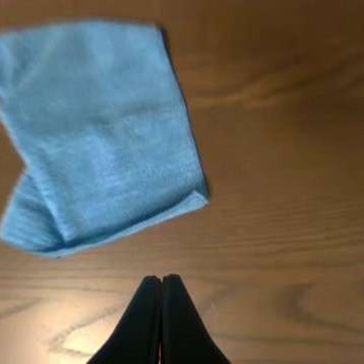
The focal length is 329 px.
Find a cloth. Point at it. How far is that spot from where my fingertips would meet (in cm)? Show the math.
Where the fingertips would meet: at (159, 301), depth ≈ 9.5 cm
Cloth: at (97, 131), depth ≈ 31.7 cm
Ahead = object depth - fingertip depth = 31.7 - 9.5 = 22.2 cm
Right of the fingertips ≈ -6.0 cm
Down from the fingertips ≈ -8.2 cm
Distance = √(ahead² + right² + down²) = √(22.2² + (-6.0)² + (-8.2)²) = 24.4 cm
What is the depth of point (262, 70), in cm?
33.7
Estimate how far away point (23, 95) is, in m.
0.301
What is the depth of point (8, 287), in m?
0.339
